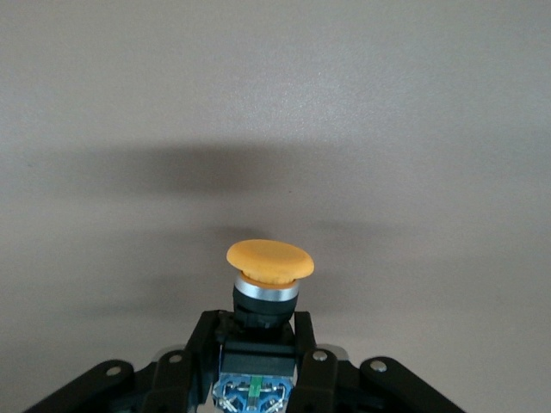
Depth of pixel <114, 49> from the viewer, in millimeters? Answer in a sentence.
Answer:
The depth of pixel <114, 49> is 184 millimeters.
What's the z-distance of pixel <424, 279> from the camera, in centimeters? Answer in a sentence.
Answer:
Looking through the camera, pixel <424, 279> is about 21.8 centimeters away.
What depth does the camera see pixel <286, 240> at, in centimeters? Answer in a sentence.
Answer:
The range from the camera to pixel <286, 240> is 21.0 centimeters.
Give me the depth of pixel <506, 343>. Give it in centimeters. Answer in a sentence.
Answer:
The distance between the lens and pixel <506, 343> is 23.0 centimeters.
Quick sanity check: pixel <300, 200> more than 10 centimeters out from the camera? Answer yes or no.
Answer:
yes
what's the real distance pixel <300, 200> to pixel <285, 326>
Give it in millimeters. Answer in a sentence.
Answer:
Pixel <285, 326> lies at a distance from pixel <300, 200> of about 78 millimeters.
